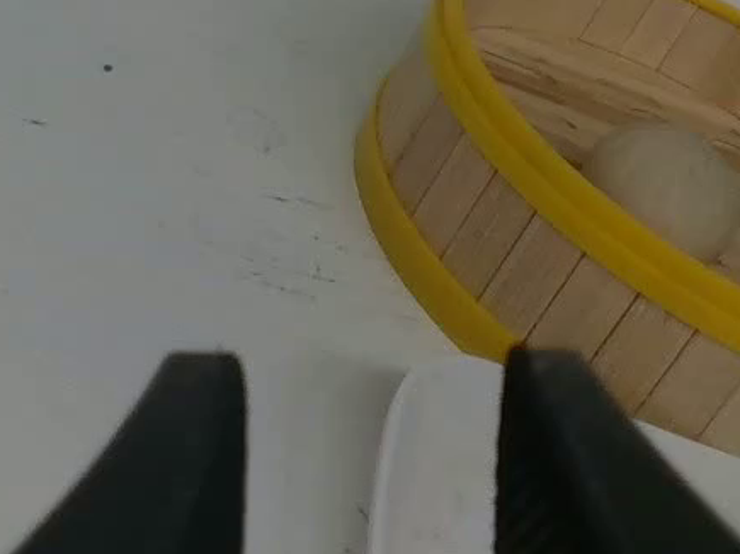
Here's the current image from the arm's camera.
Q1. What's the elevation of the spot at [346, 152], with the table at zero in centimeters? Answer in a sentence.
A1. Its height is 0.0cm.

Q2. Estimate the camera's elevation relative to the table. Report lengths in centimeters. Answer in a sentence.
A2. The camera is at 26.3cm.

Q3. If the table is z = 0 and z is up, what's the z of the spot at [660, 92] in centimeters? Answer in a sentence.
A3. Its height is 2.7cm.

